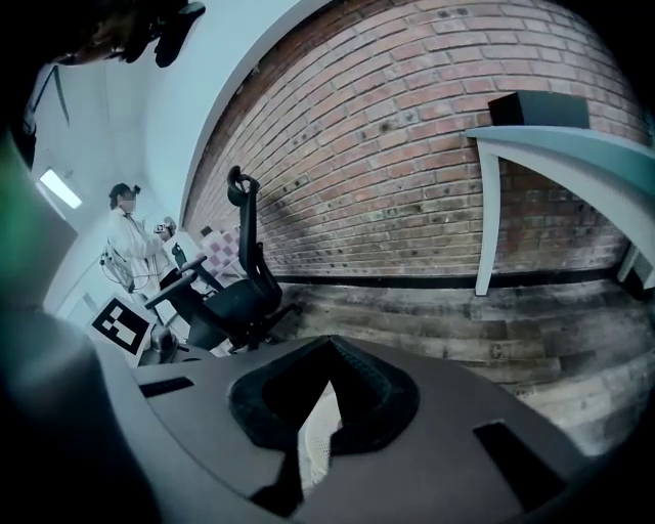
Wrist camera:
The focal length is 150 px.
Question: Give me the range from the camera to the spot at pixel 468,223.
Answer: 514 mm

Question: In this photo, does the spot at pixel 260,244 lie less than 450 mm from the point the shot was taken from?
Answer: Nope

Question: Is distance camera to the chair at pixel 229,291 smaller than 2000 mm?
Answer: Yep

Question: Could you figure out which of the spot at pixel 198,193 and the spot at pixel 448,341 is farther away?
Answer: The spot at pixel 198,193

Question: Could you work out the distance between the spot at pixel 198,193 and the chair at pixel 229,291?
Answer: 1395 mm

